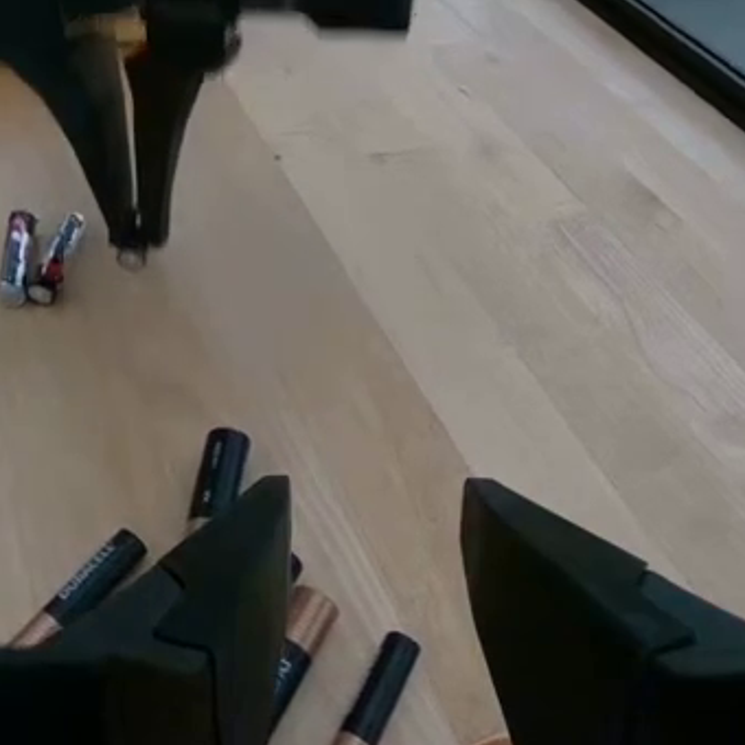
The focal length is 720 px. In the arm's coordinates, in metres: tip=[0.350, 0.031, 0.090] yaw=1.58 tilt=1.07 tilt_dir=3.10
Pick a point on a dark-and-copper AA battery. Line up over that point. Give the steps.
Dark-and-copper AA battery: at (117, 557)
Going straight down, the gripper lands at: (321, 699)
Error right in the picture ~ -0.057 m
Error up in the picture ~ 0.032 m
Picture right, in the arm's axes = (cos(yaw), sin(yaw)) = (cos(1.58), sin(1.58)) = (-0.009, 1.000)
Picture up, in the arm's axes = (-sin(yaw), cos(yaw)) = (-1.000, -0.009)
Move = error right * picture right + error up * picture up = -0.057 * (-0.009, 1.000) + 0.032 * (-1.000, -0.009) = (-0.031, -0.057) m
New position = tip + move = (0.350, 0.031) + (-0.031, -0.057) = (0.319, -0.026) m
Length of the move = sqrt((-0.031)**2 + (-0.057)**2) = 0.065 m
Lined up to begin with (within 0.02 m)? 0.065 >= 0.02, so no
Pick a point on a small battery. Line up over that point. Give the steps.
Small battery: at (18, 244)
Going straight down, the gripper lands at: (321, 699)
Error right in the picture ~ -0.113 m
Error up in the picture ~ 0.150 m
Picture right, in the arm's axes = (cos(yaw), sin(yaw)) = (cos(1.58), sin(1.58)) = (-0.009, 1.000)
Picture up, in the arm's axes = (-sin(yaw), cos(yaw)) = (-1.000, -0.009)
Move = error right * picture right + error up * picture up = -0.113 * (-0.009, 1.000) + 0.150 * (-1.000, -0.009) = (-0.149, -0.114) m
New position = tip + move = (0.350, 0.031) + (-0.149, -0.114) = (0.201, -0.083) m
Length of the move = sqrt((-0.149)**2 + (-0.114)**2) = 0.188 m
Lined up to begin with (within 0.02 m)? 0.188 >= 0.02, so no
